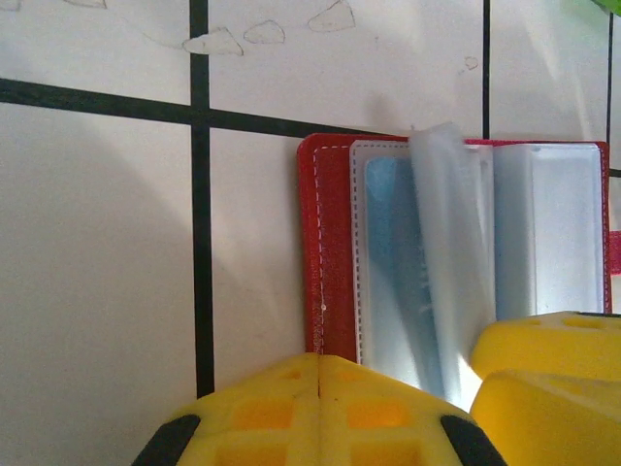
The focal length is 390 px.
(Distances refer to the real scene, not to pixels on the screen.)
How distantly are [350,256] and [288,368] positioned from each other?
0.095 feet

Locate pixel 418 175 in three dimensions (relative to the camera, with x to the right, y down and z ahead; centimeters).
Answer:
(2.7, -1.5, 9.4)

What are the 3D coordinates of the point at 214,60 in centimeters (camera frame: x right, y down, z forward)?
(-2.0, -3.7, 8.1)

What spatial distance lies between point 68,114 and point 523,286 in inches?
5.03

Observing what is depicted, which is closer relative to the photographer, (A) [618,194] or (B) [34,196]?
(B) [34,196]

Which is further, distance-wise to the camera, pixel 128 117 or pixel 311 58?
pixel 311 58

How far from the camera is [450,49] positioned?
0.12 metres

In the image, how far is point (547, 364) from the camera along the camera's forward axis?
0.336 feet

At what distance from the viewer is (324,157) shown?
0.09 metres

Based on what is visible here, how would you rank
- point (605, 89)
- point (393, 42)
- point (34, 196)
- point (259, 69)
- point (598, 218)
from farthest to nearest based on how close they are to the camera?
point (605, 89) > point (598, 218) > point (393, 42) > point (259, 69) > point (34, 196)

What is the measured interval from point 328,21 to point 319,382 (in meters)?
0.09

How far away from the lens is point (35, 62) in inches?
2.55

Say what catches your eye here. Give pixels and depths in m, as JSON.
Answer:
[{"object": "blue card", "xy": [396, 262], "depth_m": 0.097}]

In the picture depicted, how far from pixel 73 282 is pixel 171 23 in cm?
5.4

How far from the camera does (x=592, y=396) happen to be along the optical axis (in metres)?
0.07

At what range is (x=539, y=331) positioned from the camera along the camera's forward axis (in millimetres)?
104

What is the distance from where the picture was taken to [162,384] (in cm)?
7.8

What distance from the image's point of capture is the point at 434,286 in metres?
0.10
